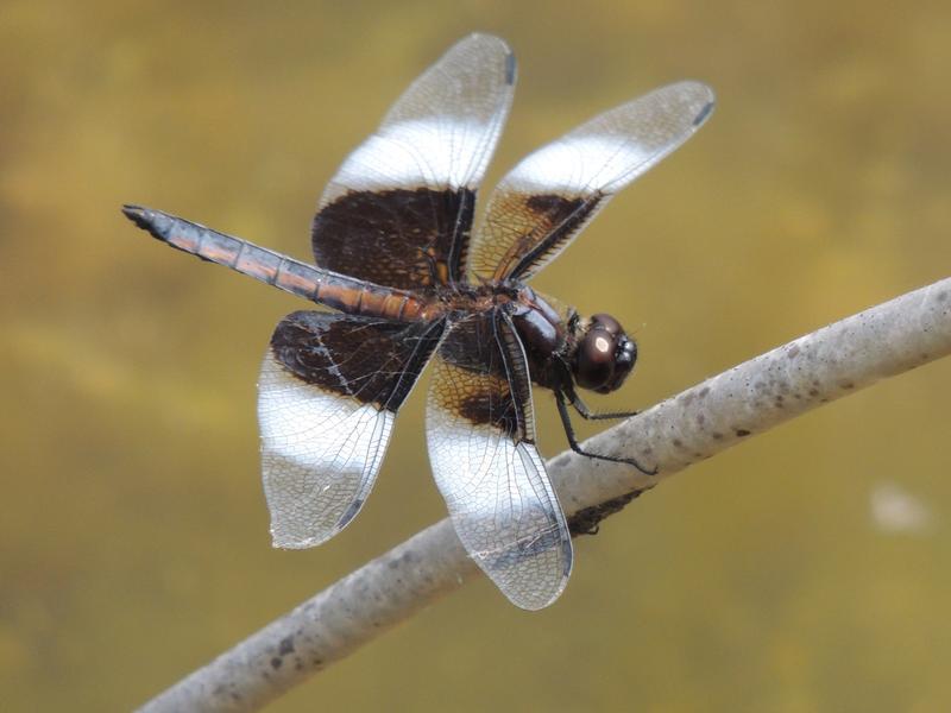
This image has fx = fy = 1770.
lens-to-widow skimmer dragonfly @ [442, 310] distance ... 15.7cm.
